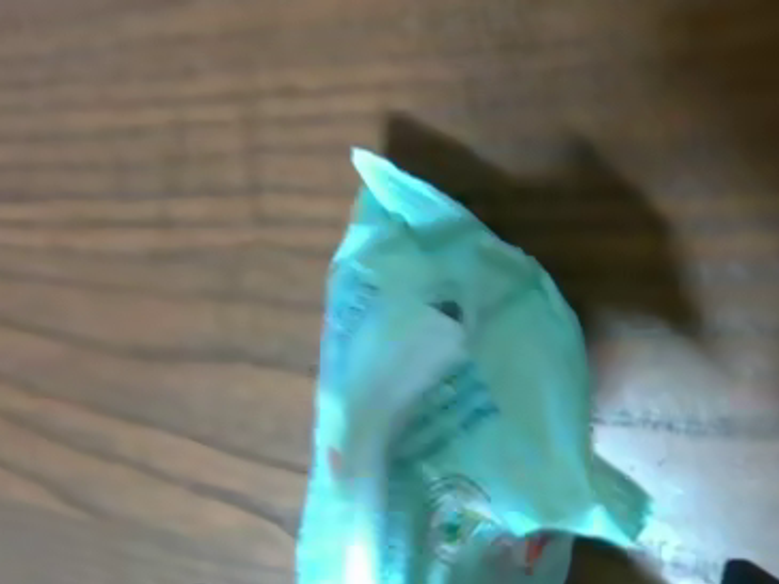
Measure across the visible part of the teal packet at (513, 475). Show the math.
True size ≈ 5.4 cm
Edge pixels: (315, 452), (639, 490)
Size in the image = √((639 − 315)² + (490 − 452)²) = 326 px
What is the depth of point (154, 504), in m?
0.186
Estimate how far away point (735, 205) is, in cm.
10.9
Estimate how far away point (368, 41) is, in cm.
12.6
